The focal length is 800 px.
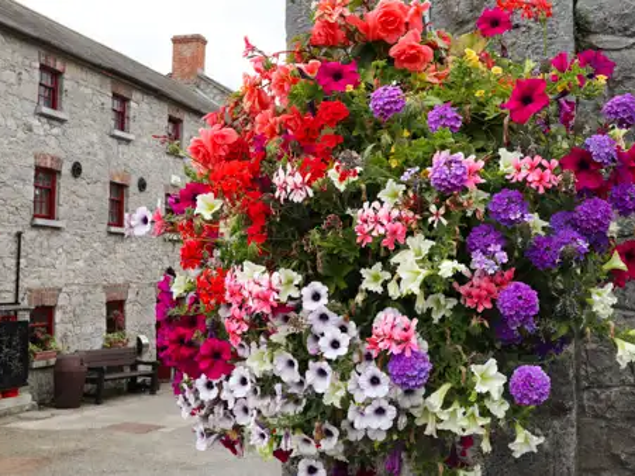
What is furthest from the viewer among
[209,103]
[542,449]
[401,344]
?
[209,103]

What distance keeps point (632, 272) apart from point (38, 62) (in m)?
13.7

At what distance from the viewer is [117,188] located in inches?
674

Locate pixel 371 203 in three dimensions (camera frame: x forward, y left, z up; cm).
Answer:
(212, -14, 9)

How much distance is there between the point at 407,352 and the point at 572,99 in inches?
60.2

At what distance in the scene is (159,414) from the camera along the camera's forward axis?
1296 centimetres

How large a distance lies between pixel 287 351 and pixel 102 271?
14600 millimetres

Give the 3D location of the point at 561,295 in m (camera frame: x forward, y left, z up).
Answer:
(2.10, -0.65, -0.15)

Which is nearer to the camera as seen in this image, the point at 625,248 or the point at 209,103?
the point at 625,248

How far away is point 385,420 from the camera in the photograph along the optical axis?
6.41ft

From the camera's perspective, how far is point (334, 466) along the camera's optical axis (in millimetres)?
2301

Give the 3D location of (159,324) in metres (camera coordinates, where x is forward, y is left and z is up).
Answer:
(2.51, 0.49, -0.27)

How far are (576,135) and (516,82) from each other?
263 mm

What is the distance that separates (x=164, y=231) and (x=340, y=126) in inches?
26.1

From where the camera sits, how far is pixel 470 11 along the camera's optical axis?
3.18 meters

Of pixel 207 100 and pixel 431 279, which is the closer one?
pixel 431 279

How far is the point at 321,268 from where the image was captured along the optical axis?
80.4 inches

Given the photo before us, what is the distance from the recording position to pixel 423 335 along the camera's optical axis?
2050mm

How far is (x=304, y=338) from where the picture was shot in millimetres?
2084

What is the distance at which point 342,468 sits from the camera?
7.59ft

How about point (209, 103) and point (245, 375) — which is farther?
point (209, 103)

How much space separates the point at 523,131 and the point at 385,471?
3.38 feet

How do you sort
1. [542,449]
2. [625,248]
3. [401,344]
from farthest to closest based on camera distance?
[542,449] > [625,248] > [401,344]
